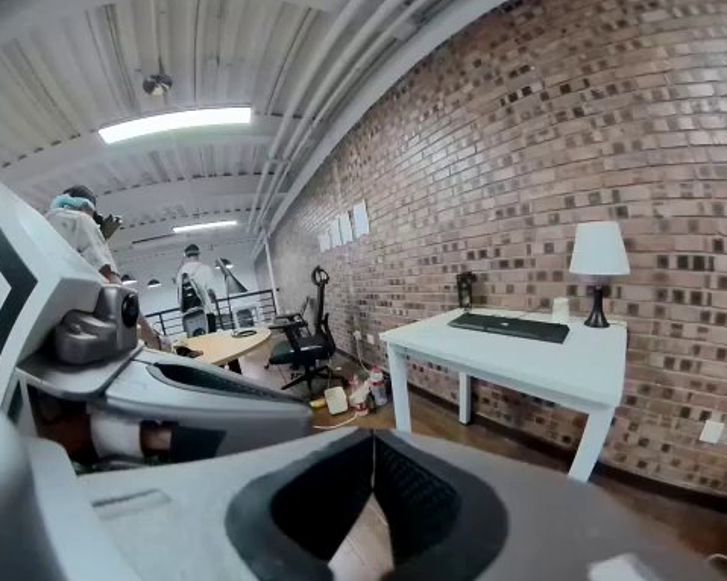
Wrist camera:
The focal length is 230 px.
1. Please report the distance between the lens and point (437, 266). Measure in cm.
138.0
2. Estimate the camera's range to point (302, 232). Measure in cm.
351.3
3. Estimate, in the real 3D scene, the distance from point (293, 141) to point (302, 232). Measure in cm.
144.2
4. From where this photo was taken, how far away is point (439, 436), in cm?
120.6
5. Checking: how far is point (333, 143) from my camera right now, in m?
2.284
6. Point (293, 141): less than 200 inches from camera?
Yes.
